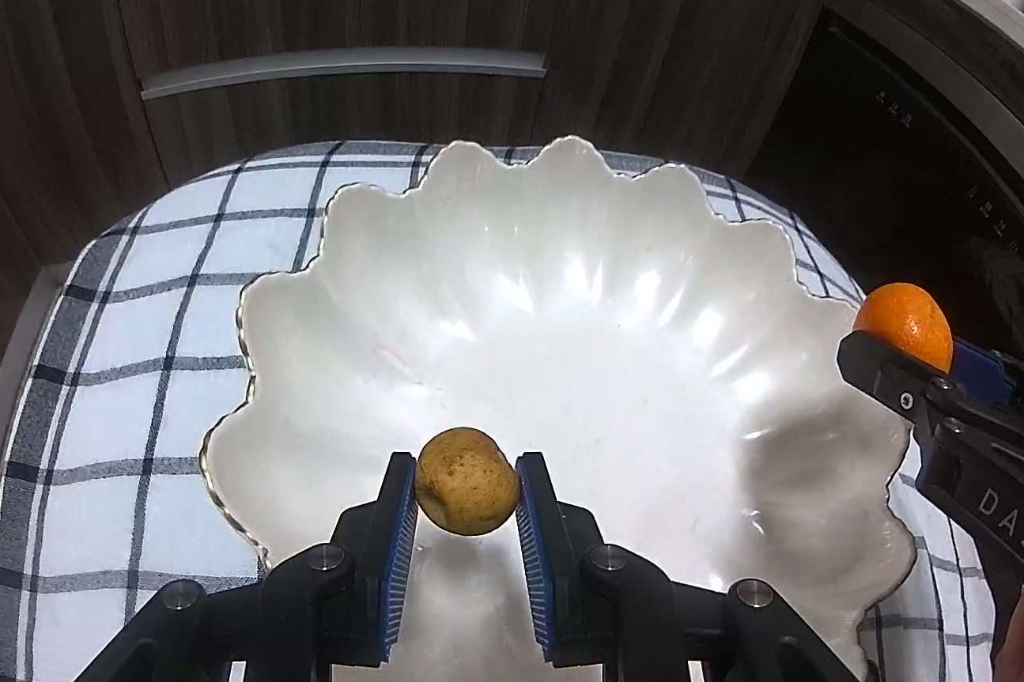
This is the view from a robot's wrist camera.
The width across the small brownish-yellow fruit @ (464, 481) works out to 0.023m.
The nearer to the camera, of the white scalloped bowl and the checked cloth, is the checked cloth.
